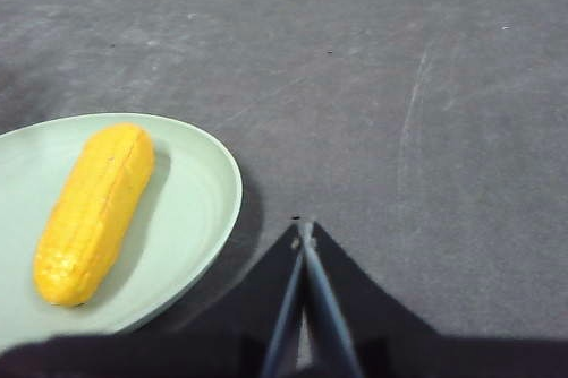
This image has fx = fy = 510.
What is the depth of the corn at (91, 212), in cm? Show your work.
Real size ≈ 3.7 cm
Edges: (58, 199), (126, 227)
Size in the image = sqrt((126 - 58)^2 + (227 - 199)^2) = 74 px
Distance = focal length * real size / size in the image = 510 * 3.7 / 74 = 25.5 cm
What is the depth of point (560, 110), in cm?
41.0
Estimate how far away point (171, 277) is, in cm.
26.7
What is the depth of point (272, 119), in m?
0.405
